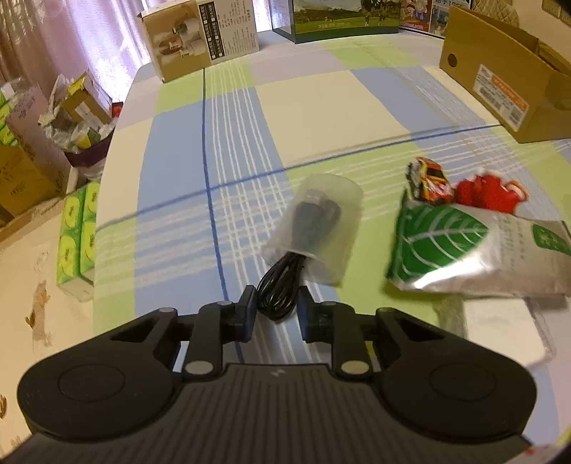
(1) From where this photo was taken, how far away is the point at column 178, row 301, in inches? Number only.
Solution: 7
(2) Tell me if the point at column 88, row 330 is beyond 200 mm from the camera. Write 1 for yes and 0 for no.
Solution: 1
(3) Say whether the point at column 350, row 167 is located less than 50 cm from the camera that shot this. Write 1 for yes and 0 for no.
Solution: 1
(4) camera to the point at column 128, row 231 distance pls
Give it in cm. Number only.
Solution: 22
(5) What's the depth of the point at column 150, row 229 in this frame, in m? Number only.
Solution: 0.22
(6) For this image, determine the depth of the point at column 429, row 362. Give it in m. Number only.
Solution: 0.06
